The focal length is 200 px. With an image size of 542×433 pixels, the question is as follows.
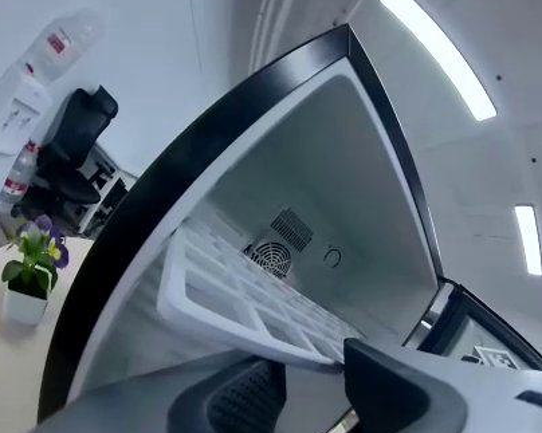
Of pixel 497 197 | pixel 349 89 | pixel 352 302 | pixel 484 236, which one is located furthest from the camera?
pixel 484 236

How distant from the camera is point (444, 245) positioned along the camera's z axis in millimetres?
3181

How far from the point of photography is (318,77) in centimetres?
11.5

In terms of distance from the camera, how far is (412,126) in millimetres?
2392

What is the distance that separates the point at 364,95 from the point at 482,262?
174.72 inches

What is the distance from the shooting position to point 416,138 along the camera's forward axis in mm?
2467

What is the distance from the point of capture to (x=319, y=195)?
1.107ft

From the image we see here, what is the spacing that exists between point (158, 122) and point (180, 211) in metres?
3.180

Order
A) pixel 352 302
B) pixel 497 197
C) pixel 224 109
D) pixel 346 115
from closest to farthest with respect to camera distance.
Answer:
pixel 224 109 < pixel 346 115 < pixel 352 302 < pixel 497 197

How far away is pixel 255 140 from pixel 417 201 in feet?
0.596

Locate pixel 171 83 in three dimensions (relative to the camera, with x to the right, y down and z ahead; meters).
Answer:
(-1.238, -1.594, 2.208)

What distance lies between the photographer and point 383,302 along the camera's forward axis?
1.060 ft

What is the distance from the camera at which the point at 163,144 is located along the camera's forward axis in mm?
3018

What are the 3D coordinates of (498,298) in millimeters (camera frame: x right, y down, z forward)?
(4009, 1369, 2004)

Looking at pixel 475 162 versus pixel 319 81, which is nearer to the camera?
pixel 319 81

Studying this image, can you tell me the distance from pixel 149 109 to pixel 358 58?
114.30 inches

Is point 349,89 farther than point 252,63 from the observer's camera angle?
No

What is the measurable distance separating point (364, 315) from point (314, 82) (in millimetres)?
385

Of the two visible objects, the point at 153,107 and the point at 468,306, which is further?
the point at 153,107

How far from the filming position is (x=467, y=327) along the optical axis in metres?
0.200

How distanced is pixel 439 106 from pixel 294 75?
298.4 centimetres

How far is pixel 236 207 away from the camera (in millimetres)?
326

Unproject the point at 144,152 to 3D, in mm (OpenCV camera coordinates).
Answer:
(-1839, -946, 2774)
